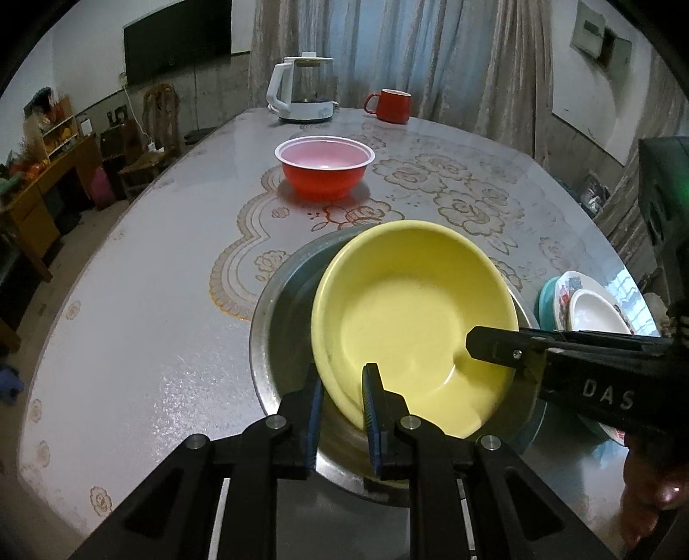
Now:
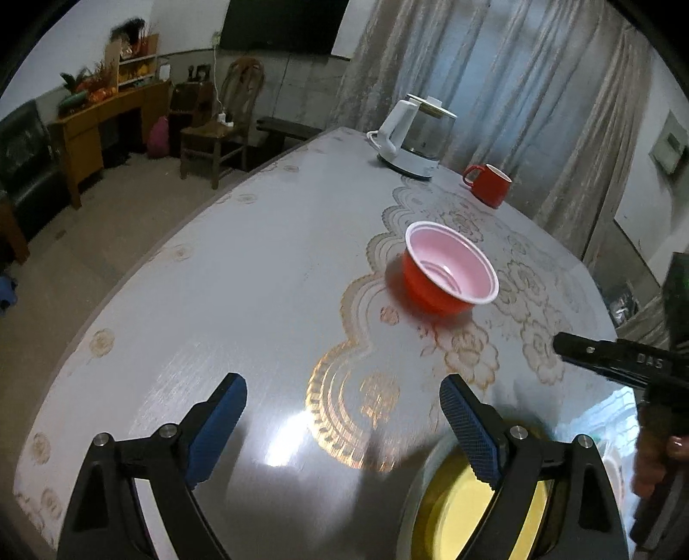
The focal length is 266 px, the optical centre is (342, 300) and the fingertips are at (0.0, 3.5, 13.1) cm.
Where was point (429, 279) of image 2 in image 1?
[301, 168]
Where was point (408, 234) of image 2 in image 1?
[280, 150]
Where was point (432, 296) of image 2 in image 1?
[306, 182]
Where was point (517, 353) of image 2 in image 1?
[431, 214]
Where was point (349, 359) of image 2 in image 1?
[244, 248]
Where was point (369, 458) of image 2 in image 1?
[261, 308]
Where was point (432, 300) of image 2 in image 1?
[313, 186]
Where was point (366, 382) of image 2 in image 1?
[260, 259]
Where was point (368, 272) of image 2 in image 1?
[261, 192]
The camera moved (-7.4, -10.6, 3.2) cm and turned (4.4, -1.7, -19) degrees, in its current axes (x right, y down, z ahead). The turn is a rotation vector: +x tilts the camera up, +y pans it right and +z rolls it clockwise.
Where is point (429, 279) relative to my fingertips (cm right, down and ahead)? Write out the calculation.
Match in image 1: (301, 168)
Lens distortion: too large to triangulate
Estimated depth ~ 22.4 cm
Right of the camera ~ 7.6 cm
Down from the camera ~ -1.8 cm
From the fingertips = (right, down, depth) - fingertips = (7.6, -1.8, 22.4) - (0.0, 3.5, 13.1) = (7.6, -5.3, 9.3) cm
Between the fingers? no
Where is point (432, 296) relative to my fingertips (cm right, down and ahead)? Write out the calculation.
Match in image 1: (306, 182)
Lens distortion: too large to triangulate
Estimated depth ~ 23.9 cm
Right of the camera ~ 8.4 cm
Down from the camera ~ -0.4 cm
From the fingertips = (right, down, depth) - fingertips = (8.4, -0.4, 23.9) - (0.0, 3.5, 13.1) = (8.4, -3.9, 10.8) cm
Between the fingers? no
